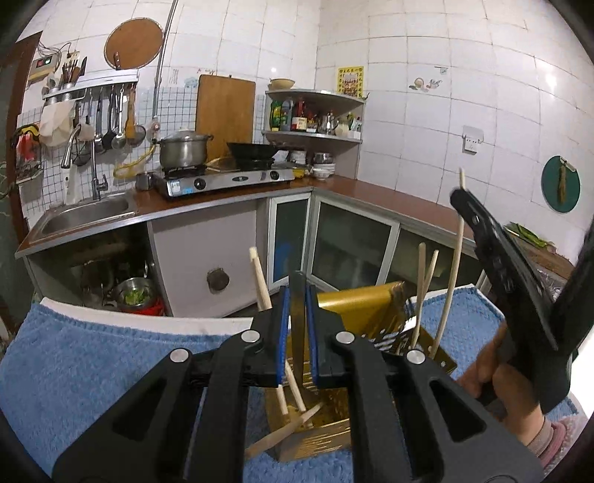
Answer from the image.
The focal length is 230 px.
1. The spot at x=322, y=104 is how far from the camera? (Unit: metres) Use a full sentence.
The spot at x=322, y=104 has a depth from the camera of 1.57 meters.
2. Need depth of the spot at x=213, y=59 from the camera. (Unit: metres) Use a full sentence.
The distance between the camera and the spot at x=213, y=59 comes out to 1.08 meters.
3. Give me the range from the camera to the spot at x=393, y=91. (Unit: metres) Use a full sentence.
Along the camera's viewing axis, the spot at x=393, y=91 is 1.29 meters out.
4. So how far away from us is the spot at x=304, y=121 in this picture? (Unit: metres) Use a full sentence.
The z-distance from the camera to the spot at x=304, y=121 is 1.49 meters.
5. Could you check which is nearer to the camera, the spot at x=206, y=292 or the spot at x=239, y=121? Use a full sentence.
Of the two, the spot at x=206, y=292 and the spot at x=239, y=121, the one nearest the camera is the spot at x=206, y=292.
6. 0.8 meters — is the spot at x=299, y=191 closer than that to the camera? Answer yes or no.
No.
